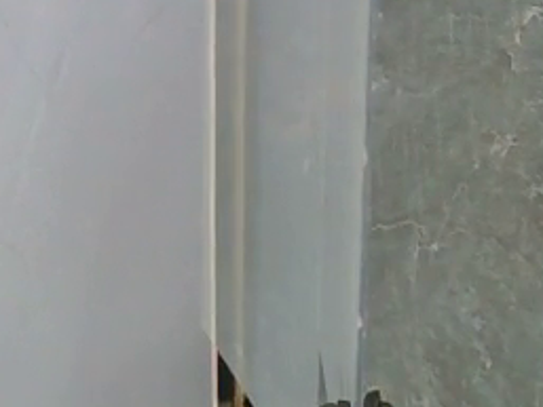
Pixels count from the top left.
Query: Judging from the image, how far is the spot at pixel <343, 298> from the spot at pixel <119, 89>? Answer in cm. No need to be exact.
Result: 34
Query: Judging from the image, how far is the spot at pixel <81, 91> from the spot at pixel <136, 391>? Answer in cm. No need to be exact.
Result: 24
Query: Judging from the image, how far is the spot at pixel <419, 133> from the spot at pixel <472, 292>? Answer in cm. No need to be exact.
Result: 5
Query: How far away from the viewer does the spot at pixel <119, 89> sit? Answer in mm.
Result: 614
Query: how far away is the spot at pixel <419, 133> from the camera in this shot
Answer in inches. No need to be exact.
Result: 10
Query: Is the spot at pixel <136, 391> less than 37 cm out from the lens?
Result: No.
